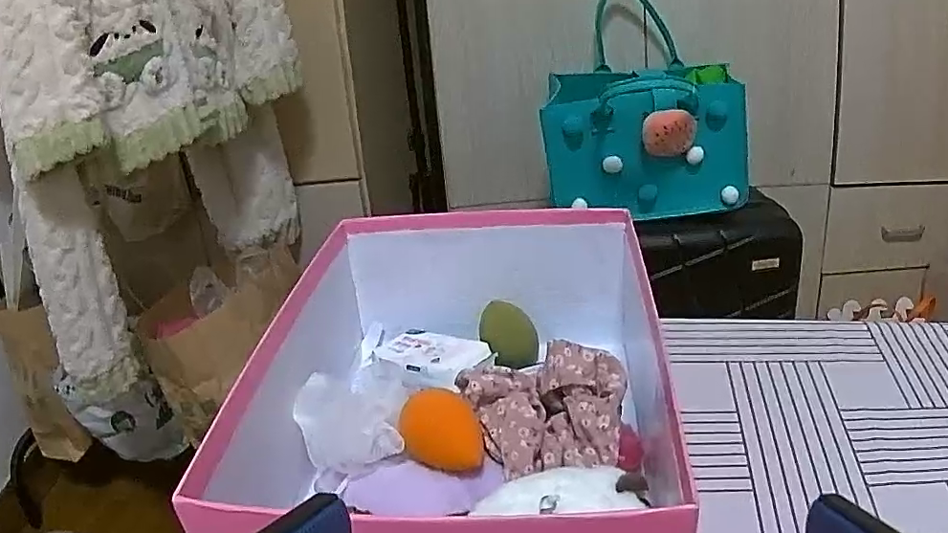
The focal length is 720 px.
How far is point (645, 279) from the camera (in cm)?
39.5
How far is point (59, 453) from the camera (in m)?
1.181
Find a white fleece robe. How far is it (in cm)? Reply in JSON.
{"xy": [123, 12], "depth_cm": 71.7}
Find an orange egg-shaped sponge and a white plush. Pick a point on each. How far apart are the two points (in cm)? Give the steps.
Orange egg-shaped sponge: pixel (441, 426), depth: about 35.3 cm
White plush: pixel (563, 491), depth: about 30.2 cm
Difference in the image plane: about 6.6 cm
Depth difference = 35.3 - 30.2 = 5.1 cm
Total distance = sqrt(difference in the image plane^2 + depth difference^2) = sqrt(6.6^2 + 5.1^2) = 8.3 cm
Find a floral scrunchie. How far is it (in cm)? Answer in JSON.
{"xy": [554, 405], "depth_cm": 38.9}
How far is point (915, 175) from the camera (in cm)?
125.3
